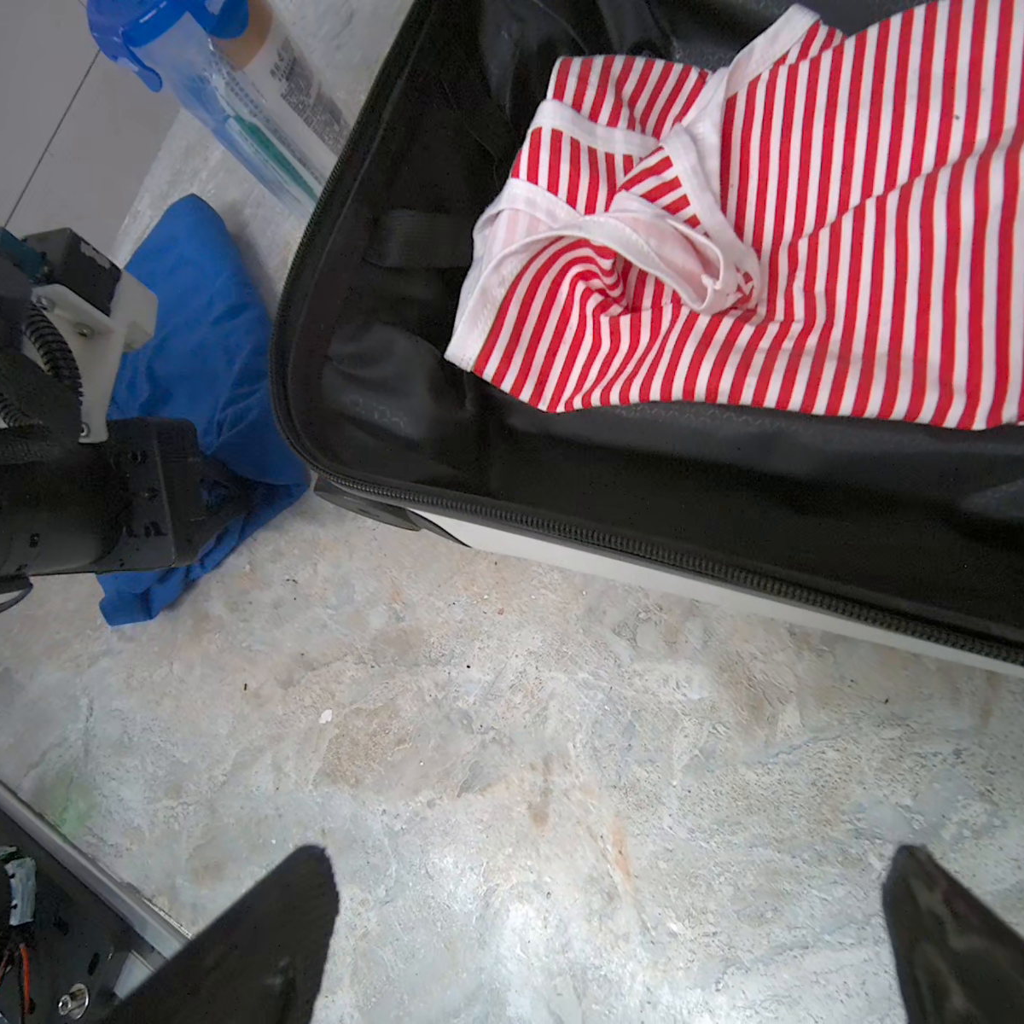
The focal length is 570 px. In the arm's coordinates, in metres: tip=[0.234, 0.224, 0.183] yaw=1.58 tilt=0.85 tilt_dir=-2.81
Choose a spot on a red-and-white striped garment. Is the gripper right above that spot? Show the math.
Red-and-white striped garment: pixel (820, 229)
Where the gripper would land: (722, 801)
Offset right in the image ≈ 0.069 m
Offset up in the image ≈ 0.232 m
Image right, in the arm's axes = (cos(yaw), sin(yaw)) = (cos(1.58), sin(1.58)) = (-0.009, 1.000)
Image up, in the arm's axes = (-sin(yaw), cos(yaw)) = (-1.000, -0.009)
Move = offset right × image right + offset up × image up = 0.069 × (-0.009, 1.000) + 0.232 × (-1.000, -0.009) = (-0.233, 0.067) m
Goal = tip + move = (0.234, 0.224) + (-0.233, 0.067) = (0.001, 0.291) m
Distance to move = √((-0.233)² + 0.067²) = 0.242 m
Lined up (within 0.02 m)? 0.242 ≥ 0.02, so no
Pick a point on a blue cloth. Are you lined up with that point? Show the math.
Blue cloth: pixel (194, 375)
Where the gripper would land: (722, 801)
Offset right in the image ≈ -0.340 m
Offset up in the image ≈ 0.259 m
Image right, in the arm's axes = (cos(yaw), sin(yaw)) = (cos(1.58), sin(1.58)) = (-0.009, 1.000)
Image up, in the arm's axes = (-sin(yaw), cos(yaw)) = (-1.000, -0.009)
Move = offset right × image right + offset up × image up = -0.340 × (-0.009, 1.000) + 0.259 × (-1.000, -0.009) = (-0.256, -0.342) m
Goal = tip + move = (0.234, 0.224) + (-0.256, -0.342) = (-0.022, -0.118) m
Distance to move = √((-0.256)² + (-0.342)²) = 0.427 m
Lined up (within 0.02 m)? 0.427 ≥ 0.02, so no
